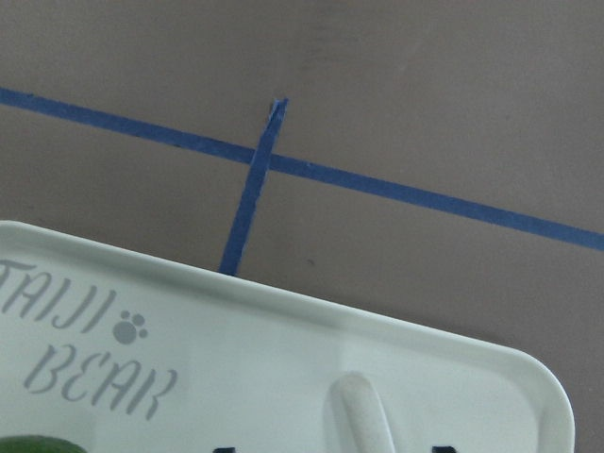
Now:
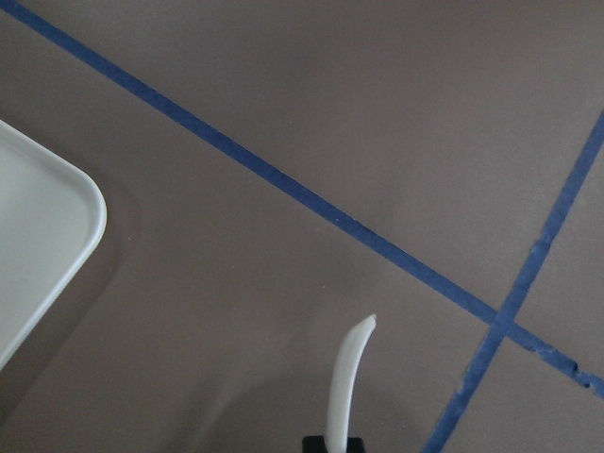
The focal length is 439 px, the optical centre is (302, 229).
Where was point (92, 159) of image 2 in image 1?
[495, 315]
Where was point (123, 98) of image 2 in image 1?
[483, 233]
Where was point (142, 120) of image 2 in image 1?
[517, 249]
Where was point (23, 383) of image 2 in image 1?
out of view
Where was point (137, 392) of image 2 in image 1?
out of view
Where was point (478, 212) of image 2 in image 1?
out of view
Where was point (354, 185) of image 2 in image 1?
out of view
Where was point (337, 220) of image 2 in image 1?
out of view
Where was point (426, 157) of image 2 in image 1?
out of view
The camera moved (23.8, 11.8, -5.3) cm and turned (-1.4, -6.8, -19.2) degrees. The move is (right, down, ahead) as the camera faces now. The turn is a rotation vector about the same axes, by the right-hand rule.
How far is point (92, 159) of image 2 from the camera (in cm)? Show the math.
Same point in image 1: (495, 315)
Lens distortion: small
With the camera's turn undone = (495, 315) rotated by (1.4, 6.8, 19.2) degrees = (518, 379)
Shift in x = 518 − 92 = 426 px
Pixels from centre = 518 − 302 = 216 px
Depth = (focal length × move right − pixels from centre × move ahead) ÷ shift = (439 × 23.8 − 216 × (-5.3)) ÷ 426 = (10448.2 − (-1144.8)) ÷ 426 = 11593 ÷ 426 = 27.2 cm
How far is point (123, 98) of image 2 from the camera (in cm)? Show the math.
Same point in image 1: (483, 233)
Lens distortion: small
With the camera's turn undone = (483, 233) rotated by (1.4, 6.8, 19.2) degrees = (536, 294)
Shift in x = 536 − 123 = 413 px
Pixels from centre = 536 − 302 = 234 px
Depth = (focal length × move right − pixels from centre × move ahead) ÷ shift = (439 × 23.8 − 234 × (-5.3)) ÷ 413 = (10448.2 − (-1240.2)) ÷ 413 = 11688.4 ÷ 413 = 28.3 cm
